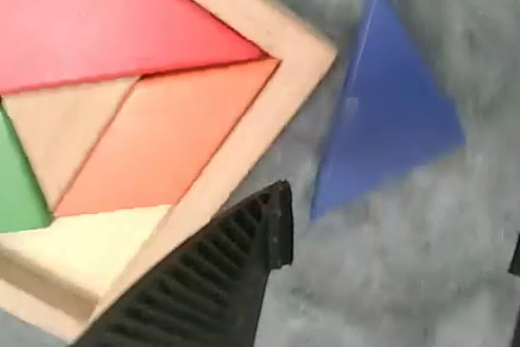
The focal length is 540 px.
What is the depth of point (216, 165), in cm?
14.4
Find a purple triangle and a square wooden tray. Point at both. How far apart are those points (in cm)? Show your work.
Purple triangle: pixel (384, 111), depth: about 13.7 cm
Square wooden tray: pixel (302, 52), depth: about 13.2 cm
Difference in the image plane: about 2.5 cm
Depth difference = 13.7 - 13.2 = 0.5 cm
Distance = sqrt(difference in the image plane^2 + depth difference^2) = sqrt(2.5^2 + 0.5^2) = 2.5 cm
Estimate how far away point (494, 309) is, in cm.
17.2
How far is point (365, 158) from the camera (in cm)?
14.4
